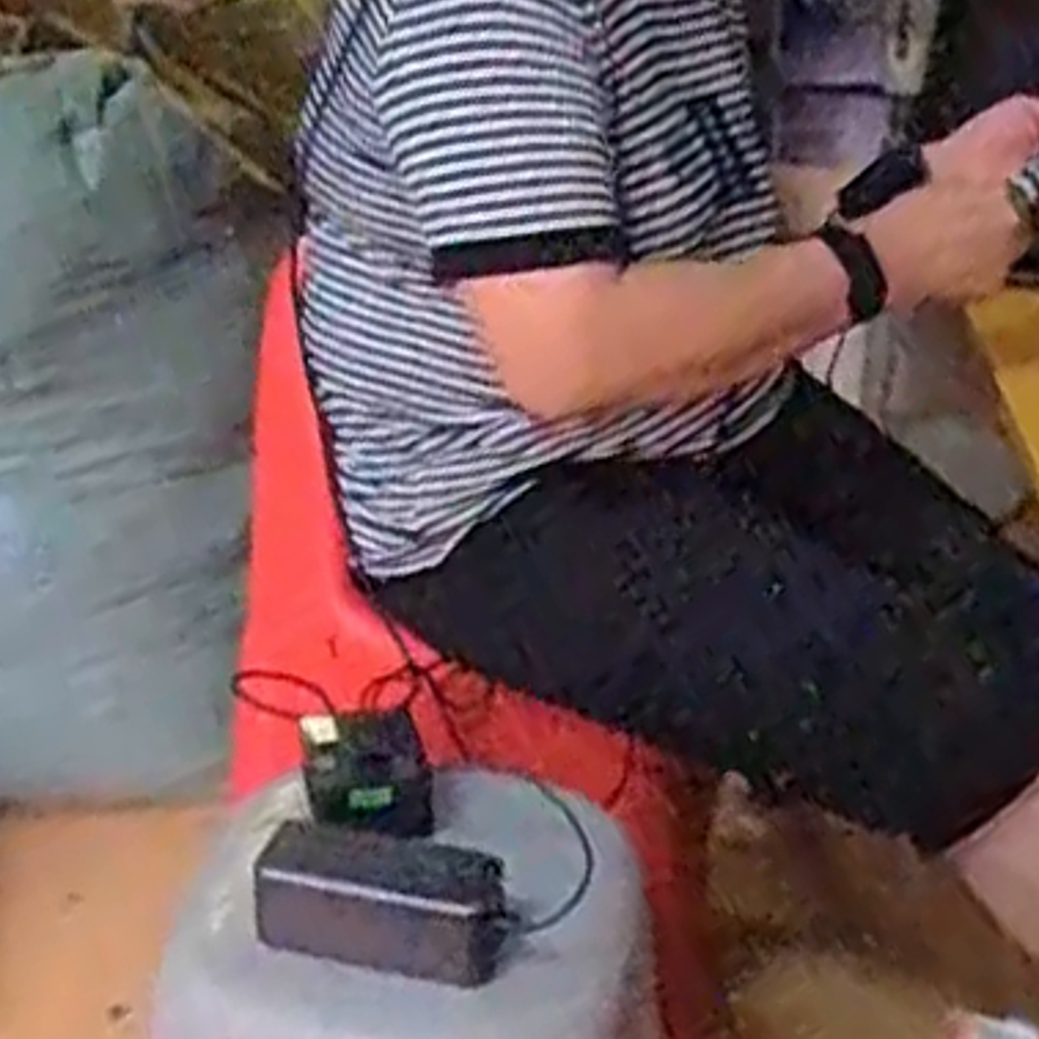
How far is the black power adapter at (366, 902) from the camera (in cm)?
87.6
